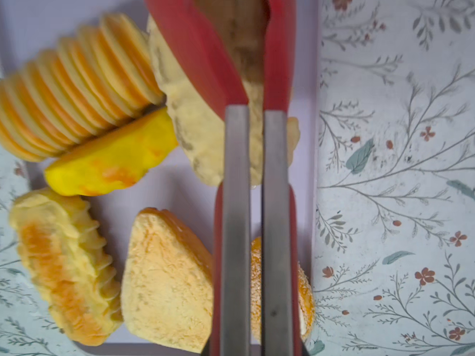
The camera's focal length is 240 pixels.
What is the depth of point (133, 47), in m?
0.171
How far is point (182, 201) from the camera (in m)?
0.234
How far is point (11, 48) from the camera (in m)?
0.208
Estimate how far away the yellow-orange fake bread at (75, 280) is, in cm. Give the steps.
Physical size ~ 14.4 cm
Edge pixels: (38, 190), (101, 343)
Size in pixels = sqrt((101 - 38)**2 + (343 - 190)**2) = 165 px
Distance = focal length * physical size / size in pixels = 240 * 14.4 / 165 = 20.9 cm
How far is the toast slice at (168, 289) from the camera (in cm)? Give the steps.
Physical size ~ 10.9 cm
Edge pixels: (159, 344), (181, 222)
Size in pixels = sqrt((181 - 159)**2 + (344 - 222)**2) = 124 px
Distance = focal length * physical size / size in pixels = 240 * 10.9 / 124 = 21.1 cm
